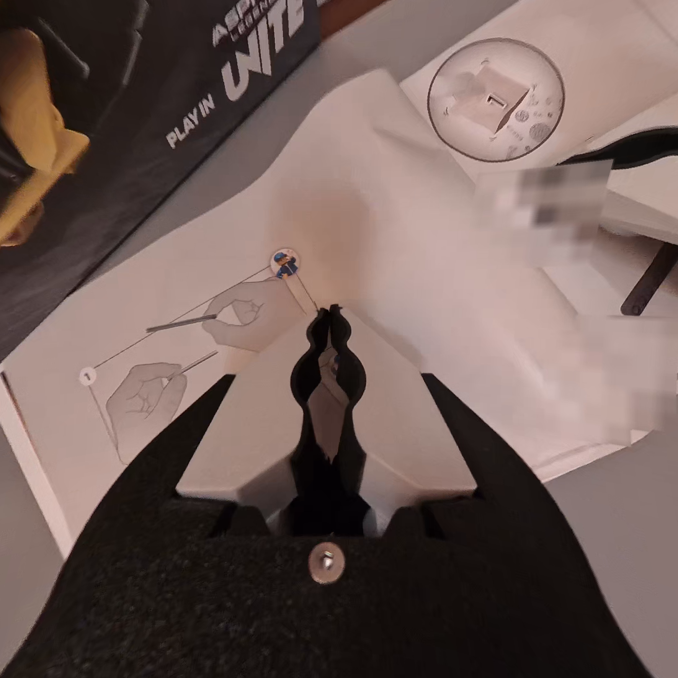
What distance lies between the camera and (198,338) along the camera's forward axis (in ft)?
0.501

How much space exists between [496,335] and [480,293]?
0.065 feet

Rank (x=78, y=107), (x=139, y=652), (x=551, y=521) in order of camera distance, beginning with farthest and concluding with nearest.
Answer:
1. (x=78, y=107)
2. (x=551, y=521)
3. (x=139, y=652)

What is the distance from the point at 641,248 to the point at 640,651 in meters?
0.167

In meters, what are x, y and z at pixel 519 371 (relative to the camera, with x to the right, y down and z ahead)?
(0.079, 0.015, 0.137)

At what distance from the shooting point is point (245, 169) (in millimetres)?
166

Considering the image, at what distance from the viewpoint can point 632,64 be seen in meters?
0.155

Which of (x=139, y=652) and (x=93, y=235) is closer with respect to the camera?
(x=139, y=652)

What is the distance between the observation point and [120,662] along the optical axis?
1.49 inches

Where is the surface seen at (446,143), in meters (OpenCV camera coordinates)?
(0.053, -0.096, 0.157)

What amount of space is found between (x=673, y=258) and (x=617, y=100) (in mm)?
79

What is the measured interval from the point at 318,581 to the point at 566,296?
0.152 metres

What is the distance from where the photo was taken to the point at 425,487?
0.211 ft

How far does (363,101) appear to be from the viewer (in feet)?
0.531

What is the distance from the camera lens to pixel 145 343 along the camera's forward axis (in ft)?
0.509

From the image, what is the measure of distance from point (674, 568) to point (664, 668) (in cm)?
3.8

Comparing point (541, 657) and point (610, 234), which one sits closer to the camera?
point (541, 657)

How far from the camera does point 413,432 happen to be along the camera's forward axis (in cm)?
7.7

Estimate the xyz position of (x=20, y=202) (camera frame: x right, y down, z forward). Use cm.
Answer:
(-12.4, -5.3, 11.9)

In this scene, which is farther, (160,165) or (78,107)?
(160,165)

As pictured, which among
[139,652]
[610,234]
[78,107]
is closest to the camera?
[139,652]

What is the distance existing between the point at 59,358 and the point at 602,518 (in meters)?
0.267

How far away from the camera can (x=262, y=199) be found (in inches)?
6.21
